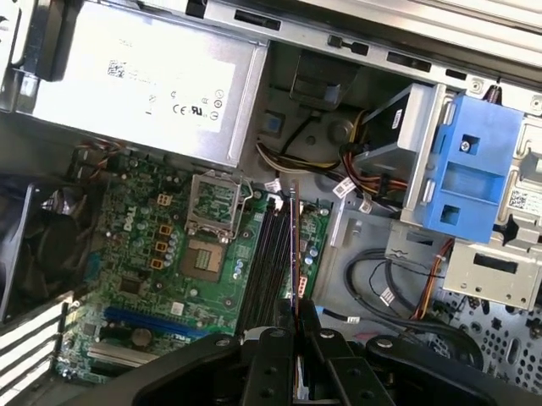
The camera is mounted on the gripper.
**Question:** is the fan left or right of the blue drive bracket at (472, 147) in this picture?
**Answer:** left

**Question:** With an aperture of 10 centimeters, is the gripper wide enough for the blue drive bracket? (yes/no)
**Answer:** yes

**Question:** With the blue drive bracket as the fixed target, is the fan moved down or up in the image?
**Answer:** up

